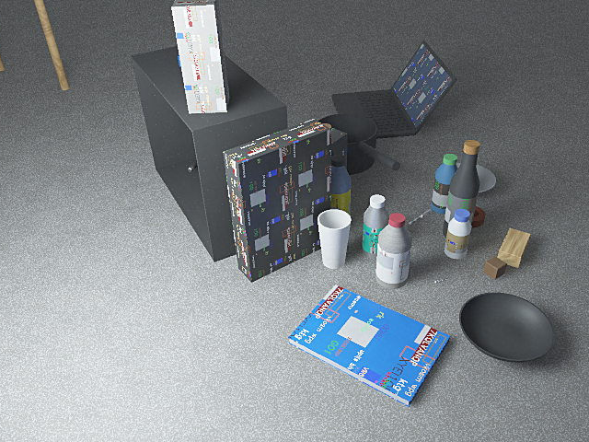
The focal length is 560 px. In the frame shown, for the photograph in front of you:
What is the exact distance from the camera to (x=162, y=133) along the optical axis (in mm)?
1476

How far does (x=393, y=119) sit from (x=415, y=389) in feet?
3.167

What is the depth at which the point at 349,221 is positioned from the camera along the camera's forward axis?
3.704ft

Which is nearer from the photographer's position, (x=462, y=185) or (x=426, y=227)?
(x=462, y=185)

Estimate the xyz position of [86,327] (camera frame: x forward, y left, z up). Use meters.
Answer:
(1.080, 0.406, -0.207)

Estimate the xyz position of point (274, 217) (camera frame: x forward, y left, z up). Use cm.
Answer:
(110.6, 3.9, 0.6)

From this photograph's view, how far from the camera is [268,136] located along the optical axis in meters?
1.059

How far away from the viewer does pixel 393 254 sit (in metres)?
1.079

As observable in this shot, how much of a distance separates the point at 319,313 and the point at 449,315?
0.818ft

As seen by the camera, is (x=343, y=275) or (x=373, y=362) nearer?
(x=373, y=362)

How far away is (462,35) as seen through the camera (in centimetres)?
225.9

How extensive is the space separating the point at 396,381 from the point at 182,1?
2.471 feet

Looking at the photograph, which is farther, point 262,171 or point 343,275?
point 343,275

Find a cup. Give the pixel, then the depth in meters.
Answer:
[334, 237], 1.124 meters

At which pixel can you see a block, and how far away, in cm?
(513, 247), 117.6 cm

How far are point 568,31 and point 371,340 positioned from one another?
1842mm

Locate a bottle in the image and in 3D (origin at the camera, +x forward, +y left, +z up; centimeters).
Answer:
[394, 253], at (107.7, -19.3, -6.3)

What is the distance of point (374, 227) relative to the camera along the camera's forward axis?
115.7cm

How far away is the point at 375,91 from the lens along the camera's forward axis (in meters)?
1.845

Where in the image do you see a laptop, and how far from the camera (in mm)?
(403, 97), 1755 mm

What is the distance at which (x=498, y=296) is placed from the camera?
41.97 inches
